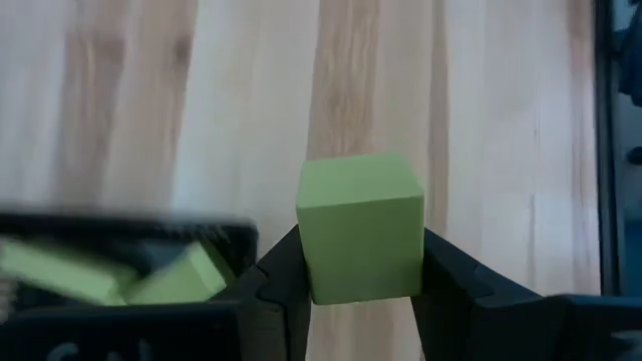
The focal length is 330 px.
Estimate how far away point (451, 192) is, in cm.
24.7
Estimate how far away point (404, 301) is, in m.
0.233
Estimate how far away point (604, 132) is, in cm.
26.7
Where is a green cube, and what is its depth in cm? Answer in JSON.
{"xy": [359, 197], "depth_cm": 8.1}
